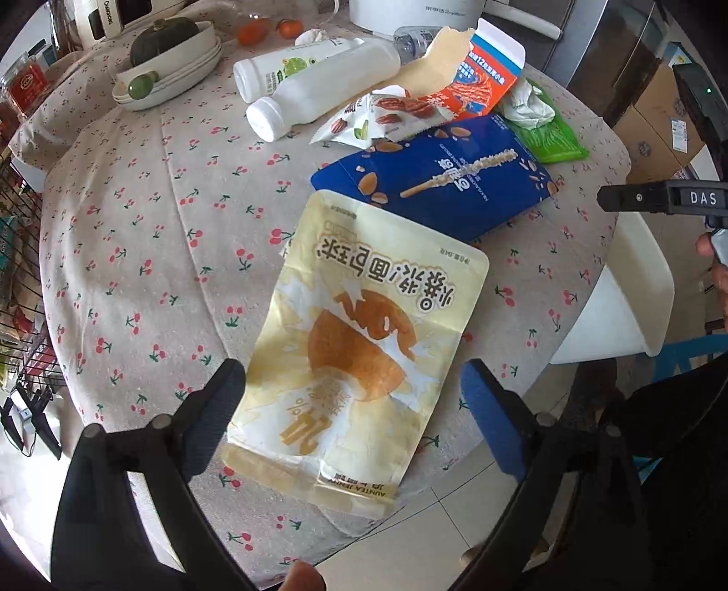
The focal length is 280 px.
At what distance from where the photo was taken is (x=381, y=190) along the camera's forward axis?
159 millimetres

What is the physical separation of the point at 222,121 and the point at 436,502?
627 millimetres

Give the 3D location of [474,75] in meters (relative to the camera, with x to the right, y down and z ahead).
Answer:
(0.111, -0.192, 0.183)

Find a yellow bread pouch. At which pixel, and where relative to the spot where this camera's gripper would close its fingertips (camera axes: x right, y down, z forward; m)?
[359,345], offset (0.003, -0.008, -0.007)

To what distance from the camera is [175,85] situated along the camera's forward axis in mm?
221

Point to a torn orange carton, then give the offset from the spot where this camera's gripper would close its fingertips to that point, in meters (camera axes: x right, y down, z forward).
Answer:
[473, 86], offset (0.111, -0.217, 0.059)

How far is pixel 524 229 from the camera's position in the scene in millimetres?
185

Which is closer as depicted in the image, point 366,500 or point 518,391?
point 366,500

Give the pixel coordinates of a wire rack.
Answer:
(22, 272)

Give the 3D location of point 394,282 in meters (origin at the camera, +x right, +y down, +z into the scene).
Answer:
(0.020, -0.002, 0.128)

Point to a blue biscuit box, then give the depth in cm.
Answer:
(436, 181), 16.3 cm

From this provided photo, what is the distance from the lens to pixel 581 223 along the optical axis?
0.629 feet

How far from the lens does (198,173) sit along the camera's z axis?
0.638 ft

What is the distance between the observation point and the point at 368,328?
0.12 metres

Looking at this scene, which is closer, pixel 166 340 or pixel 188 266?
pixel 166 340

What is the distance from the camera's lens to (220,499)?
106mm

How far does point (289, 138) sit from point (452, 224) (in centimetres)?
15.4

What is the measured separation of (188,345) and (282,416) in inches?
2.89

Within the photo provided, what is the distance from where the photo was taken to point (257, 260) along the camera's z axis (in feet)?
0.55

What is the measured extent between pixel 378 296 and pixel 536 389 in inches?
21.27

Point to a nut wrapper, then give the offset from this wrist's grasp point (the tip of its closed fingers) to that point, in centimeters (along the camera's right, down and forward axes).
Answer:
(382, 118), offset (2.0, -14.3, 2.7)

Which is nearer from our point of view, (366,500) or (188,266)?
(366,500)

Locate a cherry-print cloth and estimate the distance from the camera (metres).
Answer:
(136, 237), 0.170 metres
